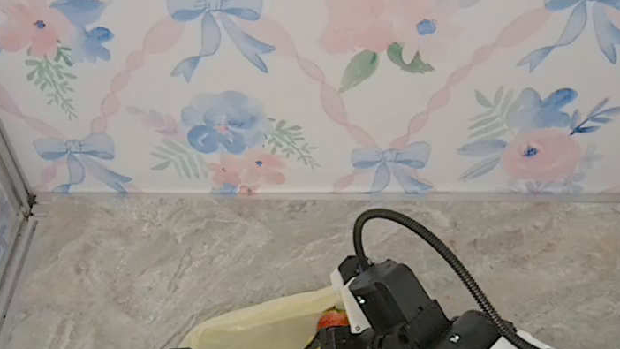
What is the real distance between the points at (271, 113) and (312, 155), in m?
0.116
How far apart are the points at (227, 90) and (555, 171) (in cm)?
62.4
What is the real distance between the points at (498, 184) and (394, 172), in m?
0.203
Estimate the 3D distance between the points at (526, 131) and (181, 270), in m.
0.647
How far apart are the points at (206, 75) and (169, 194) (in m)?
0.262
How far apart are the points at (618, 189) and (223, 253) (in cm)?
76.3
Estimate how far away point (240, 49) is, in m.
1.036
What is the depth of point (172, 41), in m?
1.020
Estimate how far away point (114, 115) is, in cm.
112.7
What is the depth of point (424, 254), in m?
1.157
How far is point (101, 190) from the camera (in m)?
1.257
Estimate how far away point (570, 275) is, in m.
1.122
